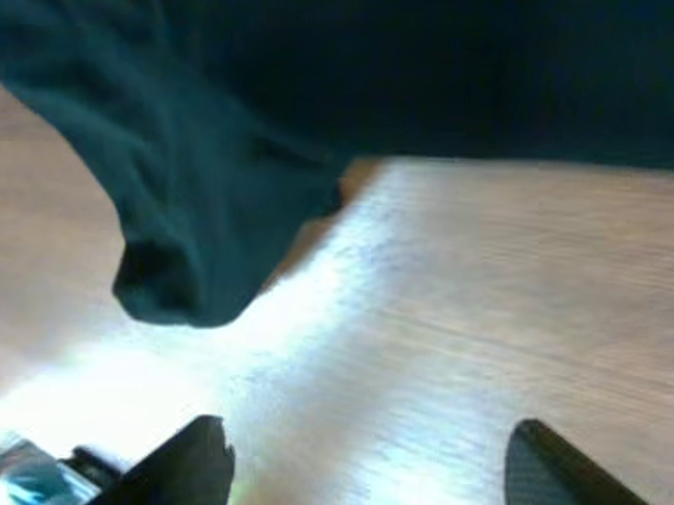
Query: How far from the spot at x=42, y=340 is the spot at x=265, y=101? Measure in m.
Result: Around 0.374 m
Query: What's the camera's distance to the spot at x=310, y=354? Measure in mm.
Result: Around 241 mm
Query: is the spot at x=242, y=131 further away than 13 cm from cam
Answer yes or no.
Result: Yes
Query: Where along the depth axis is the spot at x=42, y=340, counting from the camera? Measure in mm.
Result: Around 457 mm
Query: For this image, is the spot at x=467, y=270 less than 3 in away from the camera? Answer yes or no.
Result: No
